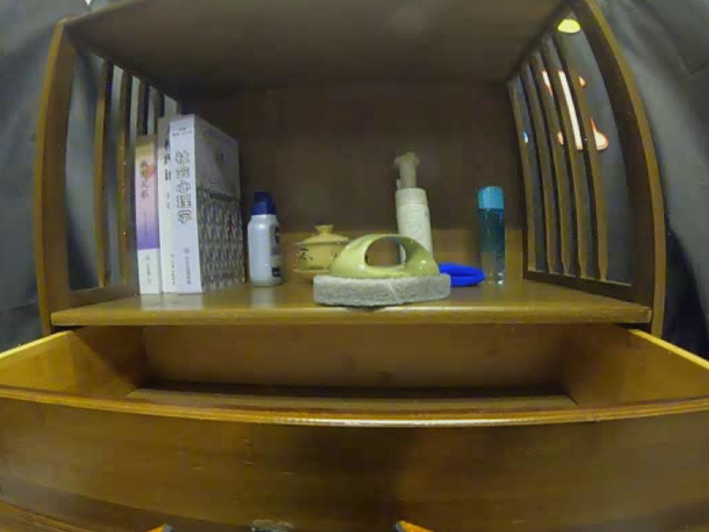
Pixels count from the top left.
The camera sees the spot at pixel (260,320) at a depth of 33.2 cm.
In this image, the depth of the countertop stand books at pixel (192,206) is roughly 49.2 cm.
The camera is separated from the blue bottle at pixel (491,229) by 59.0 cm.
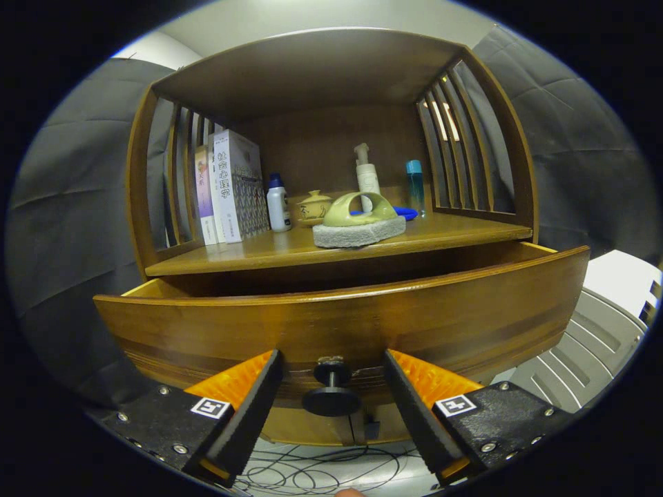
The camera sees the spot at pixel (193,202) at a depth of 37.8 cm.
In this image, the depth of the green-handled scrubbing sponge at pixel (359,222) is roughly 22.8 cm.
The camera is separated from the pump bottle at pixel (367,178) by 47.3 cm.
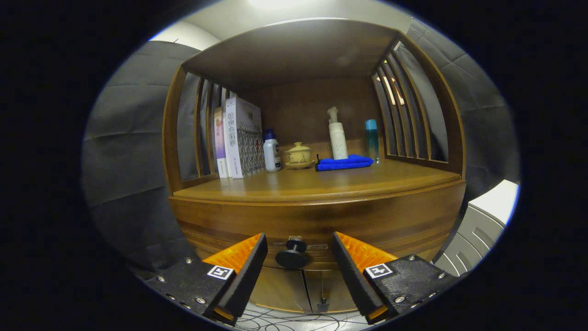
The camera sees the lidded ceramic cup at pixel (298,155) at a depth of 41.1 cm.
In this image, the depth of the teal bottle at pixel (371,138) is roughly 40.5 cm.
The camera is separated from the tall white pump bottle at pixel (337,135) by 43.0 cm.
